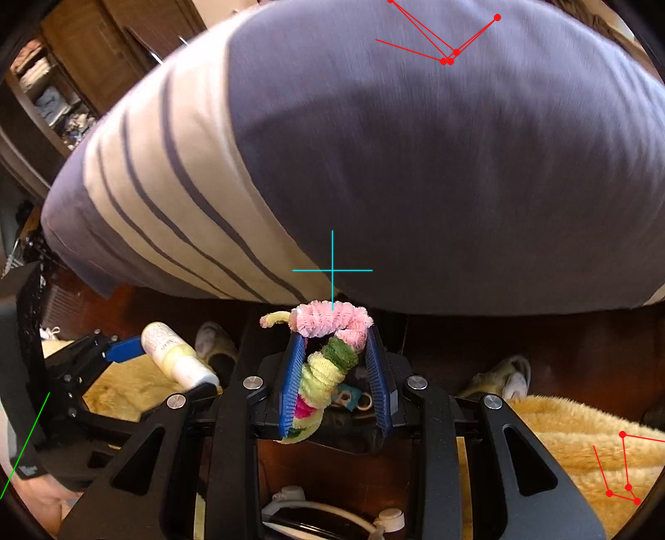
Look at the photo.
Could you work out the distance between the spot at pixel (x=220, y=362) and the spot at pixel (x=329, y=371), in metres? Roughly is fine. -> 0.45 m
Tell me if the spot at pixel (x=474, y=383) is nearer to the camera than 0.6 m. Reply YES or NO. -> YES
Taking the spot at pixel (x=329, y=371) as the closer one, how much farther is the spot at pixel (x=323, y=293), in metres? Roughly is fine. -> 0.15 m
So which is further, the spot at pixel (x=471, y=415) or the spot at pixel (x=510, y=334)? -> the spot at pixel (x=510, y=334)
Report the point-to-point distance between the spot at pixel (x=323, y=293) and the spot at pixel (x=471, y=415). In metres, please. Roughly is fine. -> 0.21 m
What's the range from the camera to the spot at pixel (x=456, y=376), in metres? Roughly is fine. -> 0.41 m
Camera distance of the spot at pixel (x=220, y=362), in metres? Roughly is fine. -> 0.47 m
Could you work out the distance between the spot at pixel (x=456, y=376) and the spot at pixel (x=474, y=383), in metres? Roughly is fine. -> 0.04 m
